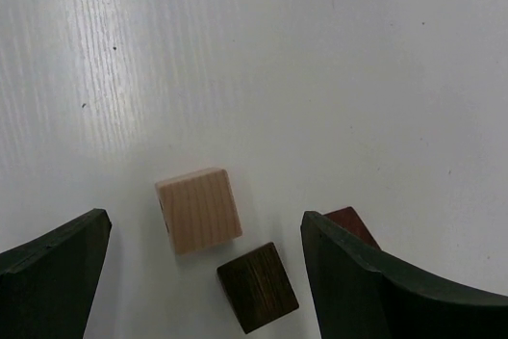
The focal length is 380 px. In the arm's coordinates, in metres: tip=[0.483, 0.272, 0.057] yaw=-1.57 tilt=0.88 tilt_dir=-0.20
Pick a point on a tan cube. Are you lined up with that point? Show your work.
Tan cube: pixel (197, 202)
Spot straight below the gripper: (198, 215)
Offset right in the image ≈ -0.001 m
Offset up in the image ≈ 0.006 m
Image right, in the arm's axes = (cos(yaw), sin(yaw)) = (cos(-1.57), sin(-1.57)) = (0.001, -1.000)
Image up, in the arm's axes = (-sin(yaw), cos(yaw)) = (1.000, 0.001)
Move = offset right · image right + offset up · image up = -0.001 · (0.001, -1.000) + 0.006 · (1.000, 0.001) = (0.006, 0.001) m
Target = tip + move = (0.483, 0.272) + (0.006, 0.001) = (0.489, 0.273) m
Distance to move = √(0.006² + 0.001²) = 0.006 m
Lined up (within 0.02 m)? 0.006 < 0.02, so yes
